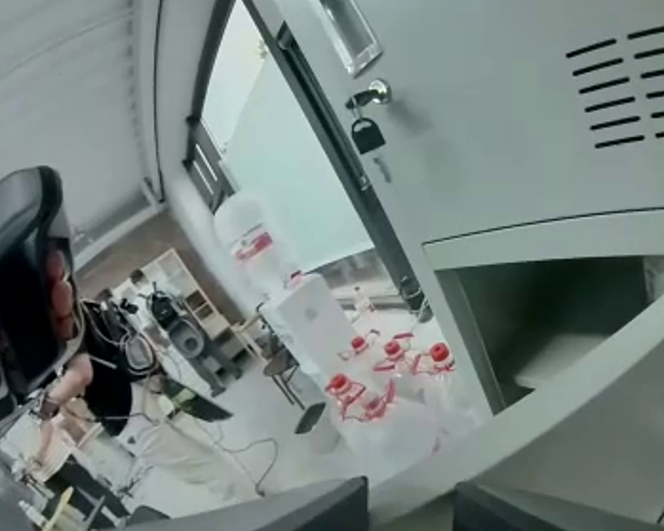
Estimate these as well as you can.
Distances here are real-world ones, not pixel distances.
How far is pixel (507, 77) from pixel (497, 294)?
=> 28.4 centimetres
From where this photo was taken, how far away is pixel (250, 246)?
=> 139.4 centimetres
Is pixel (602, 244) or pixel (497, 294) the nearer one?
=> pixel (602, 244)
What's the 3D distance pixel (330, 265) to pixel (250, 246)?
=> 120.5 centimetres
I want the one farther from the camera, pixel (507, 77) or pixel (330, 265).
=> pixel (330, 265)
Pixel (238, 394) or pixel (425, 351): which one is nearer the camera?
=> pixel (425, 351)
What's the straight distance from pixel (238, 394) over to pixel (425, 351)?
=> 266.9 centimetres
